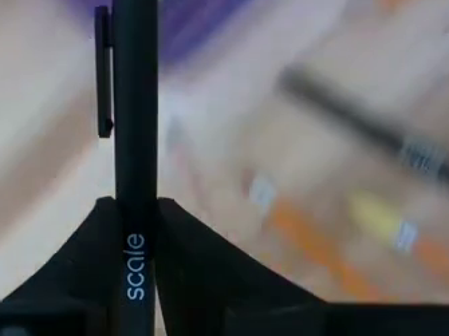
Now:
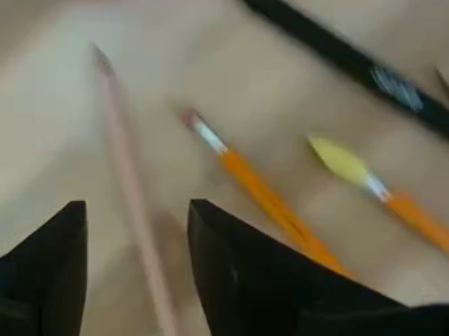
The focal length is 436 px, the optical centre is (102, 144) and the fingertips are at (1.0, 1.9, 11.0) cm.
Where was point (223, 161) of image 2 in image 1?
[274, 209]
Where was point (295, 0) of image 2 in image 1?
[335, 82]
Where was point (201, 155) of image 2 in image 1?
[258, 206]
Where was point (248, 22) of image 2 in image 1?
[296, 101]
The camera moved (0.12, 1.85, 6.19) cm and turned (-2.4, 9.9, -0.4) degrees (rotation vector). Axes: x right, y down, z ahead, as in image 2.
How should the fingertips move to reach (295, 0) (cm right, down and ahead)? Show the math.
Same point in image 1: (335, 82)
Lens distortion: small
Without the rotation = (335, 82) rotated by (2.4, -9.9, 0.4) degrees = (247, 70)
Shift in y = 70 - 0 = 70 px
Pixels from centre = 70 - 144 = -74 px
Depth = (focal length * move down - pixels from centre * move ahead) / shift = (436 * 1.85 - (-74) * 6.19) / 70 = (806.6 - (-458.06)) / 70 = 1264.66 / 70 = 18.1 cm
Right of the camera = (x - centre x) * depth / focal length = (295 - 102) * 18.1 / 436 = 8.0 cm
Down from the camera = (y - centre y) * depth / focal length = (0 - 144) * 18.1 / 436 = -6.0 cm
Offset = (right, down, depth) - fingertips = (8.0, -6.0, 18.1) - (1.0, 1.9, 11.0) = (7.0, -7.9, 7.1) cm
Between the fingers? no
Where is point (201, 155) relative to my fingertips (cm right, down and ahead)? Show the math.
Same point in image 1: (258, 206)
Lens distortion: small
Without the rotation = (258, 206) rotated by (2.4, -9.9, 0.4) degrees = (176, 186)
Shift in y = 186 - 155 = 31 px
Pixels from centre = 186 - 144 = 42 px
Depth = (focal length * move down - pixels from centre * move ahead) / shift = (436 * 1.85 - 42 * 6.19) / 31 = (806.6 - 259.98) / 31 = 546.62 / 31 = 17.6 cm
Right of the camera = (x - centre x) * depth / focal length = (201 - 102) * 17.6 / 436 = 4.0 cm
Down from the camera = (y - centre y) * depth / focal length = (155 - 144) * 17.6 / 436 = 0.4 cm
Offset = (right, down, depth) - fingertips = (4.0, 0.4, 17.6) - (1.0, 1.9, 11.0) = (3.0, -1.5, 6.6) cm
Between the fingers? no
